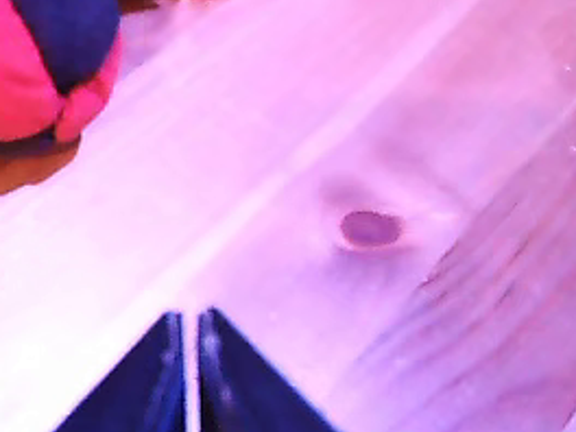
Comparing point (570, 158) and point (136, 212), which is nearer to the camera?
point (136, 212)

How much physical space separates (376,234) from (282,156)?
32mm

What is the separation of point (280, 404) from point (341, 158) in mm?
177

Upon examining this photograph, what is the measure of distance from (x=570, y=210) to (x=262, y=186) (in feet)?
0.299

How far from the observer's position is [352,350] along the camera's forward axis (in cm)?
24.7

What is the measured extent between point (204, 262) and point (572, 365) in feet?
0.320

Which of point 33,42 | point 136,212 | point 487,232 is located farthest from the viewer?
point 487,232

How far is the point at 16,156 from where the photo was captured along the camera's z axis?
24.0 centimetres

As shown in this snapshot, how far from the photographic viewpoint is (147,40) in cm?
27.1

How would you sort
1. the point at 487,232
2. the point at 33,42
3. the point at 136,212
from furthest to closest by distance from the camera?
the point at 487,232 → the point at 136,212 → the point at 33,42

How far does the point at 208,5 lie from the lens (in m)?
0.285

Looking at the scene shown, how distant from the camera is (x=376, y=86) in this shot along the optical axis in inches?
11.50

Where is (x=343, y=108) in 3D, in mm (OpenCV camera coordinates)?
(16, -31, 284)

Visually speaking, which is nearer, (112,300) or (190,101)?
(112,300)

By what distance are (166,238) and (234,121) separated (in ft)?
0.141

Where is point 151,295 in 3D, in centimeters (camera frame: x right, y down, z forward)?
(-3.2, 1.9, 23.5)

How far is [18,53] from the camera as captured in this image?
204 millimetres

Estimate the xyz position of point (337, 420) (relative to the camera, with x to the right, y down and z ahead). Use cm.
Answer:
(1.1, 4.7, 23.7)

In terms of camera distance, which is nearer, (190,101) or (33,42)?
(33,42)

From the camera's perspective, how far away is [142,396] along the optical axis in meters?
0.103

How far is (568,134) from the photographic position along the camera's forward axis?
30.8cm

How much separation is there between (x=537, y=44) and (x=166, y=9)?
0.121 metres

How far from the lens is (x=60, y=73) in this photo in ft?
0.690
